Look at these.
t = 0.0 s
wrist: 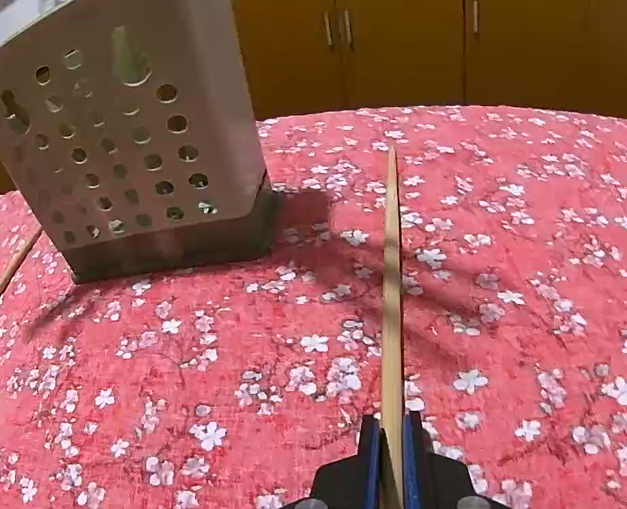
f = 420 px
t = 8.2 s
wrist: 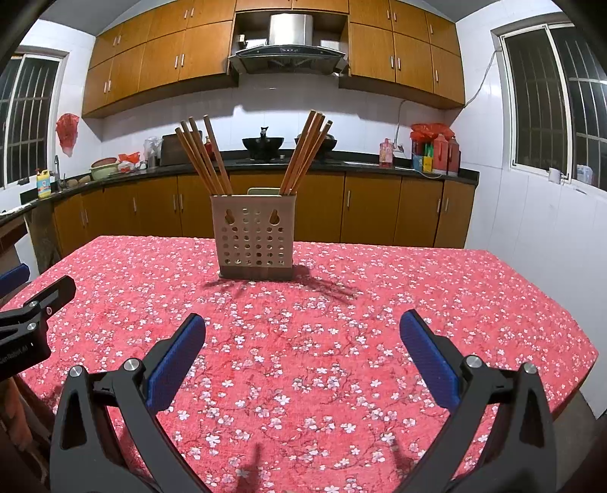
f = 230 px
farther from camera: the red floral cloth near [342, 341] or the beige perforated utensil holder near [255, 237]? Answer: beige perforated utensil holder
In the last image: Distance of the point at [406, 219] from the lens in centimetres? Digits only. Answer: 160.3
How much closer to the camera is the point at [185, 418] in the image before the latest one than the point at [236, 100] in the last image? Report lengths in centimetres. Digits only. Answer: 156.7
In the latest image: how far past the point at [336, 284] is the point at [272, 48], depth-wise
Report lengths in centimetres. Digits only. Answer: 80.0
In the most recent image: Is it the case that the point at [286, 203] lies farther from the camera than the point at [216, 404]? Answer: Yes
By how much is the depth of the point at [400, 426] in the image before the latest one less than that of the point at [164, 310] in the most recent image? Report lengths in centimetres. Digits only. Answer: 17.2
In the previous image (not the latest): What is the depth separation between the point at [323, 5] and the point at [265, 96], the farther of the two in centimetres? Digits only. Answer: 20.9
